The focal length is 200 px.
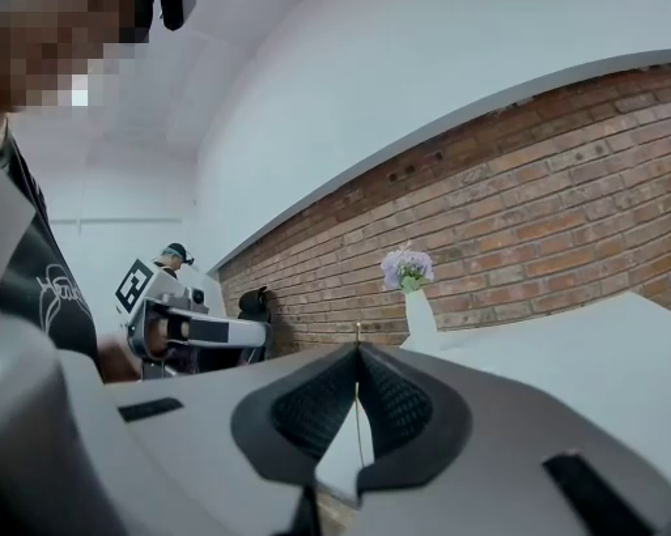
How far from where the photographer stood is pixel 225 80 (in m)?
1.462

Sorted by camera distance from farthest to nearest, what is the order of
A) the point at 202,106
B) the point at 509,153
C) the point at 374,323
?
the point at 202,106, the point at 374,323, the point at 509,153

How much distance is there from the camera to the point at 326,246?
3.373 feet

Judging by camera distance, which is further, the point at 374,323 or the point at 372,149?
the point at 374,323

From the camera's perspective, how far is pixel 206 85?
144.9 centimetres

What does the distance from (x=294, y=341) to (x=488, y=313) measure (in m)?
1.174

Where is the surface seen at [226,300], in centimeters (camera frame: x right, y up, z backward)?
(-129.3, -39.7, -224.5)

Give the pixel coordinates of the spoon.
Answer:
(356, 404)

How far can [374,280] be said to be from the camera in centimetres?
85.5

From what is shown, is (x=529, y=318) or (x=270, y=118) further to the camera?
(x=270, y=118)

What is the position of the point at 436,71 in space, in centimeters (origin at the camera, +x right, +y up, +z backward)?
(31.8, 64.3, -41.2)

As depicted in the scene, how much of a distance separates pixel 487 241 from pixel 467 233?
0.071 metres

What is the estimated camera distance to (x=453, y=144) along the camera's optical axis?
0.551 meters

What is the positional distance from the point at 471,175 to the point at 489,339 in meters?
0.540

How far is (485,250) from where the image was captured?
1.779 feet

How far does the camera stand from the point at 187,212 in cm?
234.6

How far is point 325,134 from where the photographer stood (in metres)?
0.755

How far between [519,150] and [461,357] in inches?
26.57
